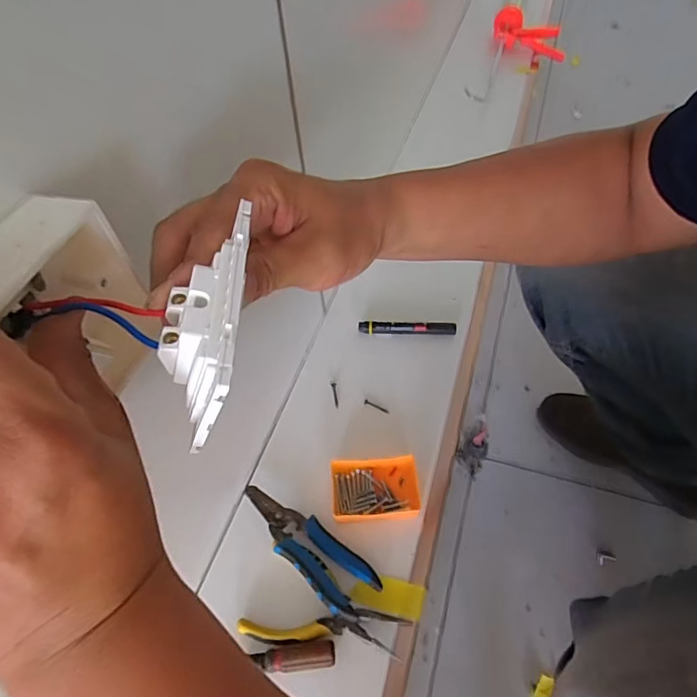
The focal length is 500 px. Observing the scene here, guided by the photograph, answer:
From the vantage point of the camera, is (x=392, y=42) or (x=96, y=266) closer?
(x=96, y=266)

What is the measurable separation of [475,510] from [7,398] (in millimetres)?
670

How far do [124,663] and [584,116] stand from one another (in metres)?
1.351

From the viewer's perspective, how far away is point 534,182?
32.5cm

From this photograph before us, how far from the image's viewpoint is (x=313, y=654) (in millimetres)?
458

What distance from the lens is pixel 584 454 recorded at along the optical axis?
2.419 ft

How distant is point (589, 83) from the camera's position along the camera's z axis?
120.3 centimetres

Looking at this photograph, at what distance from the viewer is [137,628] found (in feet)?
0.598

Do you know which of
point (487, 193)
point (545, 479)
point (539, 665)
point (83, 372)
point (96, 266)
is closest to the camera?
point (83, 372)

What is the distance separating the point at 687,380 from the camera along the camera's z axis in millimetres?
444

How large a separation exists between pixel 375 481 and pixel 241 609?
18.1 cm

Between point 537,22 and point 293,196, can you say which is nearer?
point 293,196

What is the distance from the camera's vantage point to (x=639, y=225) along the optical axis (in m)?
0.349

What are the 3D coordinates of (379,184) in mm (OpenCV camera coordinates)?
(20, -103, 311)

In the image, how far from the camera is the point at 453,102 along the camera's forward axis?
34.75 inches

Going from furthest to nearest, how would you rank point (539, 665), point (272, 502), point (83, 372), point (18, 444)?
point (539, 665) → point (272, 502) → point (83, 372) → point (18, 444)

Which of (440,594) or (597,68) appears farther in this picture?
(597,68)

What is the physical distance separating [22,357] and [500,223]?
279 millimetres

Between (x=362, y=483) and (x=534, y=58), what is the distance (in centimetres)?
94.5

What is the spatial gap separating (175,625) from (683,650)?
27.5 cm

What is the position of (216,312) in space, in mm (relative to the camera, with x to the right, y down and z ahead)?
(-50, -14, 194)

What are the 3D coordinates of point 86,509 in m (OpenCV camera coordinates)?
(-0.088, 0.055, 0.175)

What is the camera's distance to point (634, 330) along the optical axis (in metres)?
0.437
